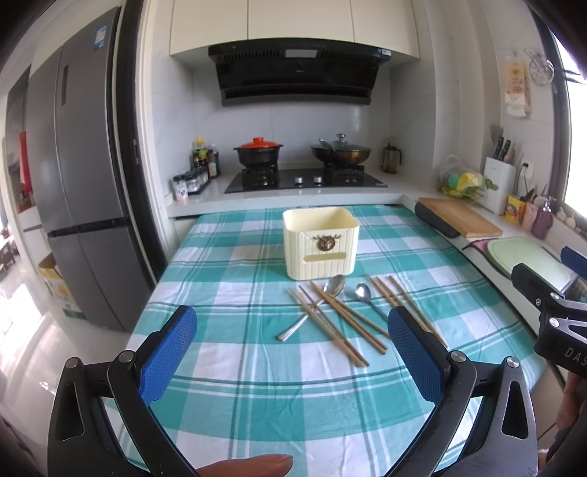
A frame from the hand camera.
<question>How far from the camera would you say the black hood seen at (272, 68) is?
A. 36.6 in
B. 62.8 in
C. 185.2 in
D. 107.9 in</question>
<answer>A.</answer>
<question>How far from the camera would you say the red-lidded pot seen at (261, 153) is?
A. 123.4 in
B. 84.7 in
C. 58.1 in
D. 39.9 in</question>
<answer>D.</answer>
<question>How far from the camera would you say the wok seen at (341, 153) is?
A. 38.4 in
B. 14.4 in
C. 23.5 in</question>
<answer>A.</answer>
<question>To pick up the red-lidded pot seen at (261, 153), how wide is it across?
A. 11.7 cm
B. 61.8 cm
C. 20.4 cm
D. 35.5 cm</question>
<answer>C.</answer>
